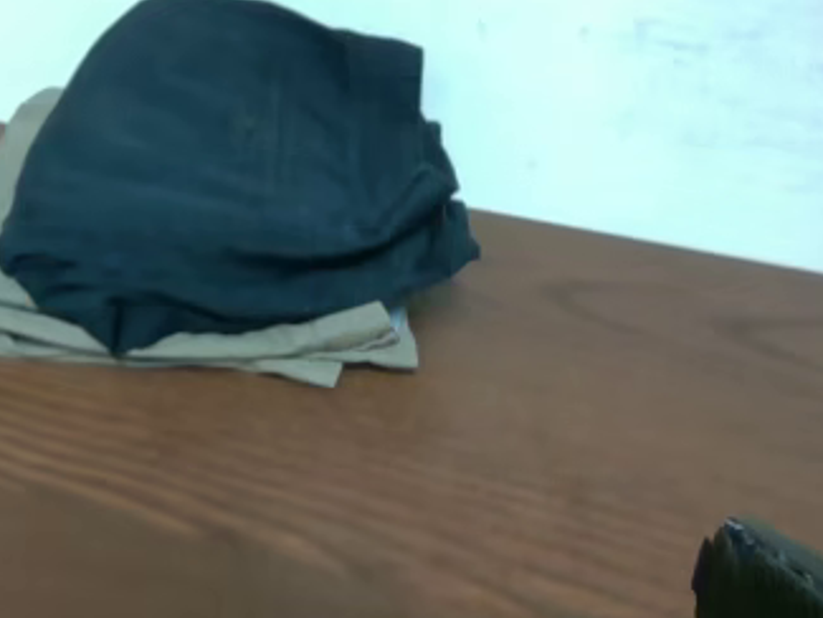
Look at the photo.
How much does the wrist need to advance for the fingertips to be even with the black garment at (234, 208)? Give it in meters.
~0.326m
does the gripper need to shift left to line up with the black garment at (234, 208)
yes
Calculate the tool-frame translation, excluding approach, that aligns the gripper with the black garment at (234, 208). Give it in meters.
left 0.042m; down 0.082m
